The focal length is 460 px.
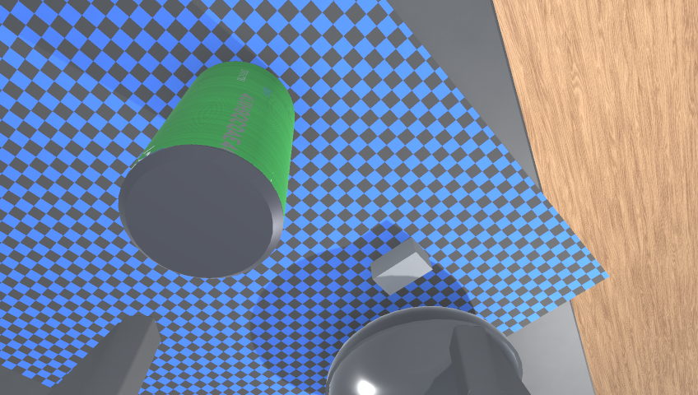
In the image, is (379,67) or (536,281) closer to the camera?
(379,67)

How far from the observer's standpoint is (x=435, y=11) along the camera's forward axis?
266 millimetres

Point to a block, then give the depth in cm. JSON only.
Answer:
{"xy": [400, 266], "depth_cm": 34.0}

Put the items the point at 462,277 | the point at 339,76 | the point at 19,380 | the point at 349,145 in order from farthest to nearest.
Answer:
the point at 19,380, the point at 462,277, the point at 349,145, the point at 339,76

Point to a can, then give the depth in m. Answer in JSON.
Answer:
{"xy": [214, 175], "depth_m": 0.175}

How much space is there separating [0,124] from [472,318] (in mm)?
343

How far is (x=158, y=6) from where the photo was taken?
0.255m

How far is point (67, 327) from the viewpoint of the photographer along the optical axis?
378mm

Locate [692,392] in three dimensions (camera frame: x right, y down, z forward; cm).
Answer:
(128.4, 73.0, 172.2)

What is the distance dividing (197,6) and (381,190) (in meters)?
0.163

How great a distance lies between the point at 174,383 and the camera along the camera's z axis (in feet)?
1.389

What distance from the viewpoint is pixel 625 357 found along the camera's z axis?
158.8cm

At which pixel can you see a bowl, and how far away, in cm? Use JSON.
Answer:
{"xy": [407, 354], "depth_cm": 41.5}

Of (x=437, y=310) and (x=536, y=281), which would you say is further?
(x=536, y=281)

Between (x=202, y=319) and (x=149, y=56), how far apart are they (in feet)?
0.709

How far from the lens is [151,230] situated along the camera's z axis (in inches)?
7.34

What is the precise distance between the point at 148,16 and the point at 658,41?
112.1 cm

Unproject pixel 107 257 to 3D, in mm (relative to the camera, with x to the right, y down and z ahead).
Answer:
(-180, 45, 343)

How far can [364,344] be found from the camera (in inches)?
15.77

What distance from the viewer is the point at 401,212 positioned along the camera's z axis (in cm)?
33.7
